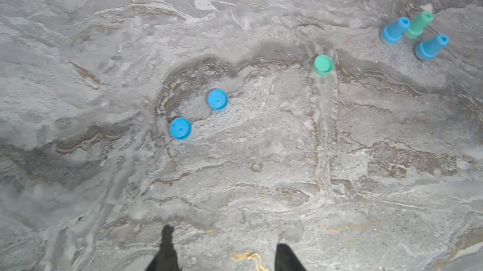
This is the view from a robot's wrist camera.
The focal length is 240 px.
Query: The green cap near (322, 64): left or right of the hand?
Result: That's right.
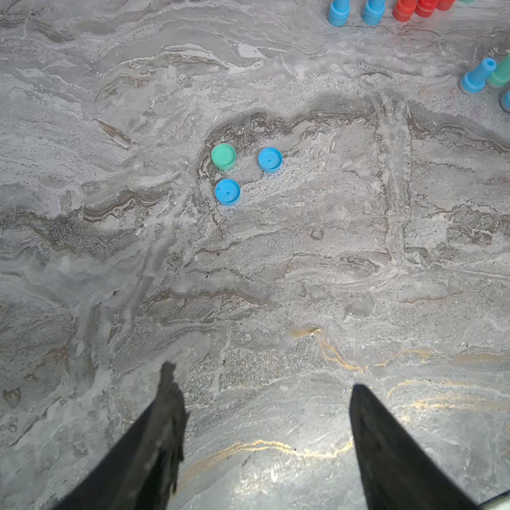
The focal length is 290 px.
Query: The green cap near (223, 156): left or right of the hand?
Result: That's left.
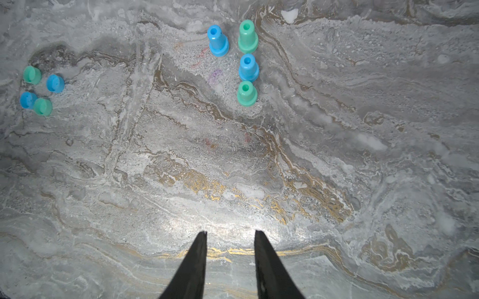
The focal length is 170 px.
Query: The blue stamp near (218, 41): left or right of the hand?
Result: That's left.
